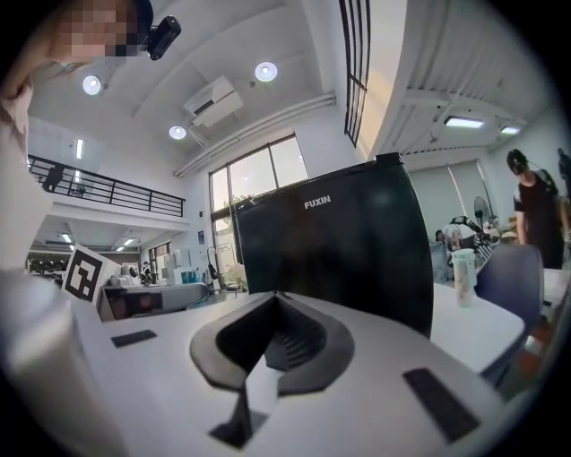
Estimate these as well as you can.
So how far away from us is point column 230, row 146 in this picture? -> Looks like 13.3 ft.
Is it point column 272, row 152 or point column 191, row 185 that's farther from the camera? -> Point column 191, row 185 is the more distant one.
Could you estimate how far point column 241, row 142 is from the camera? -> Its depth is about 13.3 ft.
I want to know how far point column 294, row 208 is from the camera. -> It's about 0.9 ft away.
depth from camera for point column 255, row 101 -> It's roughly 11.3 ft from the lens.
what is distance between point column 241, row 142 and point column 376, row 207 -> The distance is about 16.8 ft.
